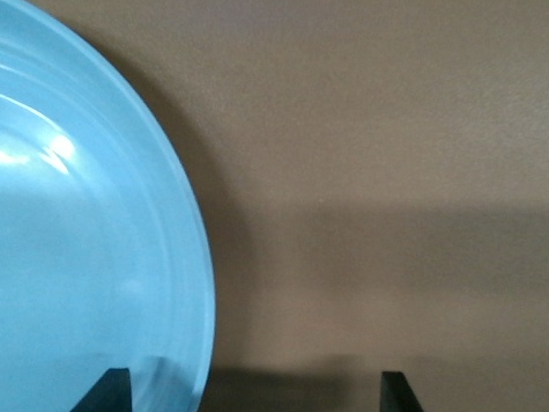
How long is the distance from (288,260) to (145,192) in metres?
0.054

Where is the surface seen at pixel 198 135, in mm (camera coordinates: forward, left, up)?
(157, 26, 24)

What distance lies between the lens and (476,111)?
153 mm

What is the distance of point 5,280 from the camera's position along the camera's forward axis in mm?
156

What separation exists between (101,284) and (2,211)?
0.041m

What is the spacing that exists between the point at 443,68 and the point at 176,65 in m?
0.092

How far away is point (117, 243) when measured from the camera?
6.01 inches

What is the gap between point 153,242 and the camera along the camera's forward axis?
0.489 feet

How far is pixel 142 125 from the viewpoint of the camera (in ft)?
0.459

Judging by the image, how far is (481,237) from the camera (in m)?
0.156

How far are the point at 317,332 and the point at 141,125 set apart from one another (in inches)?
3.64

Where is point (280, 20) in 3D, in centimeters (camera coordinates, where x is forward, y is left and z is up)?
(15.4, -0.2, 6.3)

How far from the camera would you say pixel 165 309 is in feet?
0.492

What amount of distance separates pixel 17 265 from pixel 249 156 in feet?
0.288

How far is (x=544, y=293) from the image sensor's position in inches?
6.14

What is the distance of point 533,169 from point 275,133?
91 mm

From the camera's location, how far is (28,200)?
15.3cm

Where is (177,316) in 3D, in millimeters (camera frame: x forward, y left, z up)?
(148, 32, -37)
